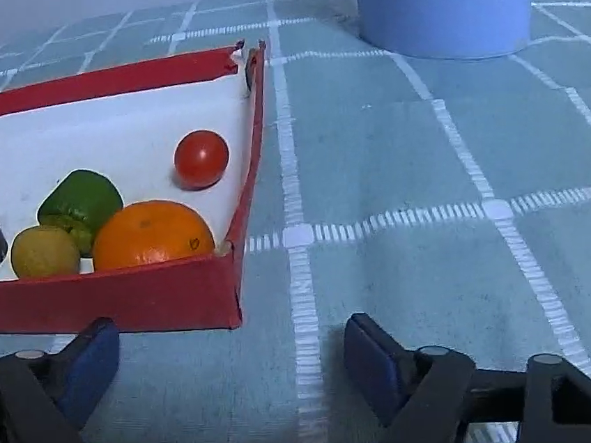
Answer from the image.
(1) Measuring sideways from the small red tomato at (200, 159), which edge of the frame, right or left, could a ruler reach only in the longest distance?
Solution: Right.
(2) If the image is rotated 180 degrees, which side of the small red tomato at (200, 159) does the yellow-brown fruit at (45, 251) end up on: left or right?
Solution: Right.
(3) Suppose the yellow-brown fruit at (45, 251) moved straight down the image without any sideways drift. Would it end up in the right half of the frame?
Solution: No.
